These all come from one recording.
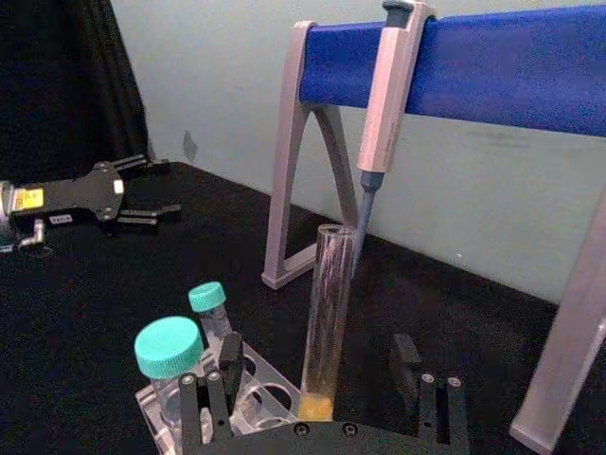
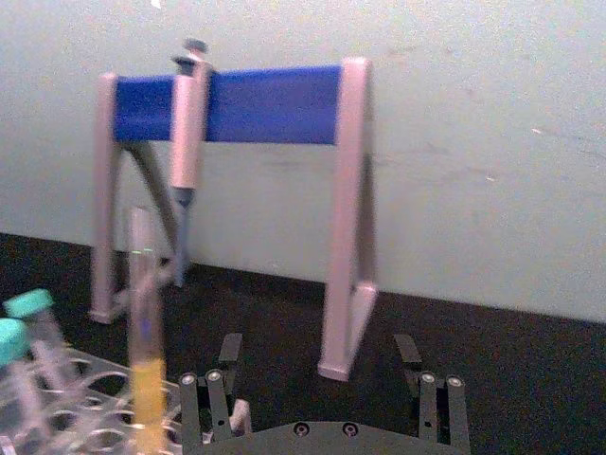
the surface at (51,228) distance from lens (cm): 68.7
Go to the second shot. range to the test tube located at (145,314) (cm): 22.4
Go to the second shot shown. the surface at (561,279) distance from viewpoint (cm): 41.0
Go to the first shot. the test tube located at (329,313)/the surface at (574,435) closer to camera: test tube located at (329,313)
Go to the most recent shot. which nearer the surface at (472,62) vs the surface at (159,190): surface at (472,62)
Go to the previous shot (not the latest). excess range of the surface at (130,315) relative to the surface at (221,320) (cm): 16.9
